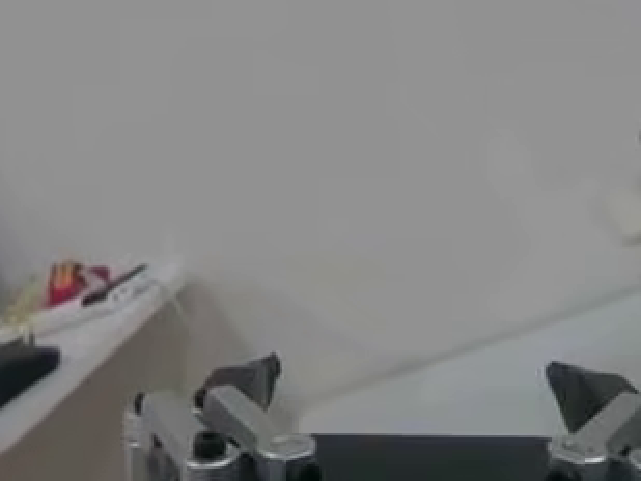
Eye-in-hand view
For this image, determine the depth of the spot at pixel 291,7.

Looks like 68.8 cm.

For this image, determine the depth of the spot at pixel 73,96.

Looks like 76.6 cm.

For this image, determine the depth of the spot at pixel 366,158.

Looks like 71.4 cm.

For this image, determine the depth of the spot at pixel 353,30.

Looks like 68.0 cm.

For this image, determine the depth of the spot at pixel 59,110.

Looks like 77.5 cm.

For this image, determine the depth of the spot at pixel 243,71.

Looks like 71.7 cm.

